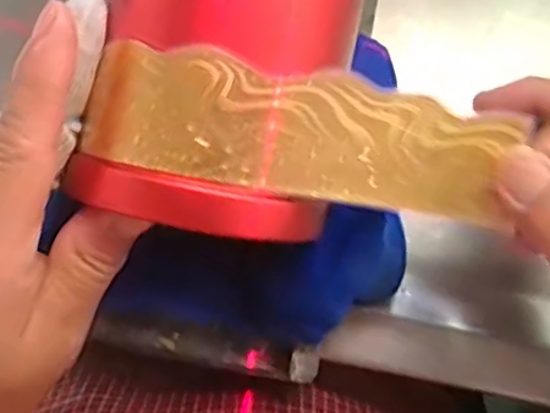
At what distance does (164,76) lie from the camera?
0.21 metres

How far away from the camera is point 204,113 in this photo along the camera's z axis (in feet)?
0.67

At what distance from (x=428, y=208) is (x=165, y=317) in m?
0.12

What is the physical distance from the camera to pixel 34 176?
21.1 cm

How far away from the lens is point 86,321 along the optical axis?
9.63 inches

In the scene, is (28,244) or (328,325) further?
(328,325)

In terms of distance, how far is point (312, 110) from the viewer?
0.695 feet

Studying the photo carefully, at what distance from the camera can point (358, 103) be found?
0.22 metres

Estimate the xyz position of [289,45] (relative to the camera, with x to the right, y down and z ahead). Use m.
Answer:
(0.005, -0.053, 0.225)

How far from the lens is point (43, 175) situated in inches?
8.40

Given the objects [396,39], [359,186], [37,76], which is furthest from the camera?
[396,39]

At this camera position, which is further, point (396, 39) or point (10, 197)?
point (396, 39)

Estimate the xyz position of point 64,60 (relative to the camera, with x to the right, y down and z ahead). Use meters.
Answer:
(-0.062, -0.043, 0.205)

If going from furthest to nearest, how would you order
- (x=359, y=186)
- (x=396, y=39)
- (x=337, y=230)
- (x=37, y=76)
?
1. (x=396, y=39)
2. (x=337, y=230)
3. (x=359, y=186)
4. (x=37, y=76)

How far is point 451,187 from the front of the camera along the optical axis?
0.23 metres

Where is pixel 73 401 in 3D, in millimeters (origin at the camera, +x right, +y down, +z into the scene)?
(-90, 86, 328)

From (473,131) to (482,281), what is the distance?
5.09 inches

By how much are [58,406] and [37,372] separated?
10.0 cm

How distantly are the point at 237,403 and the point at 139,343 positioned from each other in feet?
0.17

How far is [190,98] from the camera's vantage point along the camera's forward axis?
20.5cm

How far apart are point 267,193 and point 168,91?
0.140 ft

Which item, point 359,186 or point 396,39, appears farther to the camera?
point 396,39

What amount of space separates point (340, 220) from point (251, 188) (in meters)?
0.06
